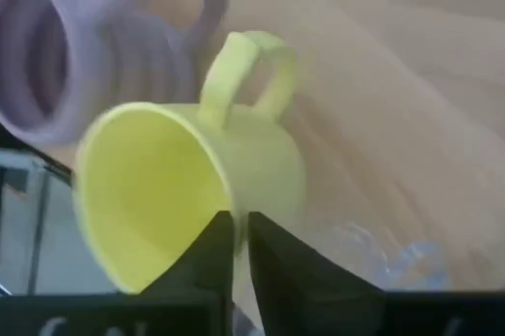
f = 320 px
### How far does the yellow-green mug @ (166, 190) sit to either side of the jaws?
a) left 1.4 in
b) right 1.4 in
a)

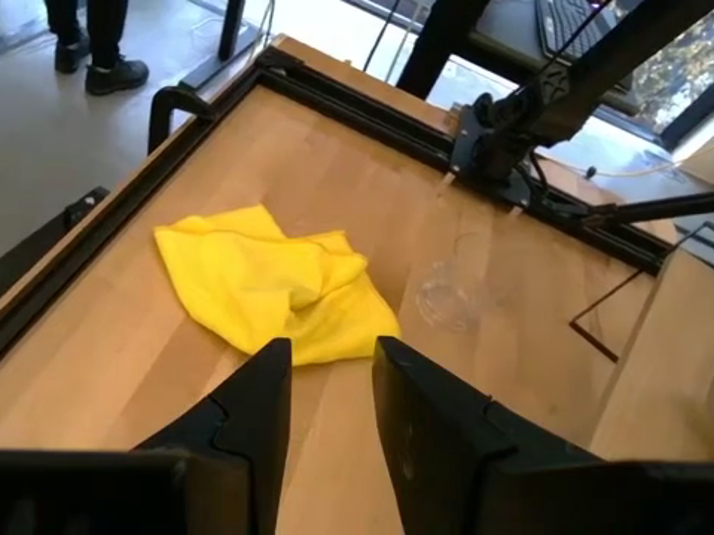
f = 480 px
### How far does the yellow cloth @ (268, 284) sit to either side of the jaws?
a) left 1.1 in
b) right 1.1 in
a)

